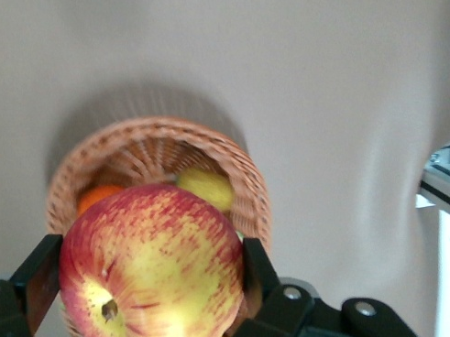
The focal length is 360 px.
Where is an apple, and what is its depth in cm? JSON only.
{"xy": [150, 271], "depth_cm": 11.4}
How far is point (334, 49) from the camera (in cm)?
39.9
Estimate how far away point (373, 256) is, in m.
0.482
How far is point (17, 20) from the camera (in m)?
0.371
